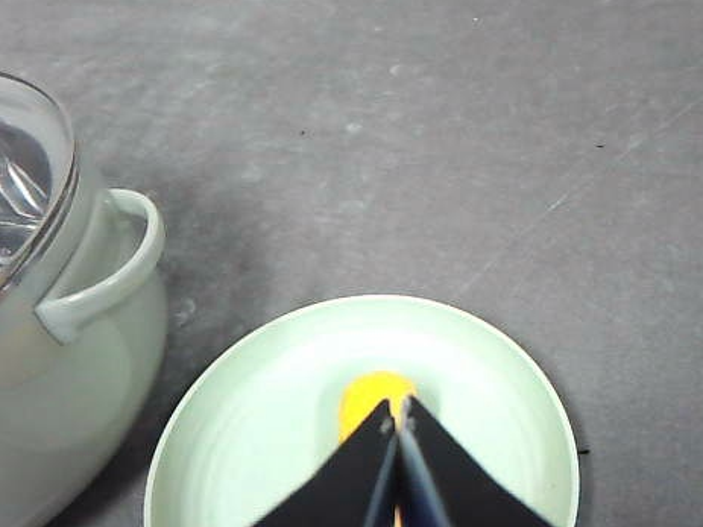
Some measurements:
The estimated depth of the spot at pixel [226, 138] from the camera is 0.554 metres.
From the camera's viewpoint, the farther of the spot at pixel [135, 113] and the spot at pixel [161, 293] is the spot at pixel [135, 113].
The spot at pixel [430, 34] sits 0.622 metres from the camera.
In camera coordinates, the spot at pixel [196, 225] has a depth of 0.487 metres.
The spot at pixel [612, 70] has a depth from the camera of 0.545 metres.
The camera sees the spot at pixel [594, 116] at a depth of 0.510 metres.
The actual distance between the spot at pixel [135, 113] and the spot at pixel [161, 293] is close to 0.271 metres.
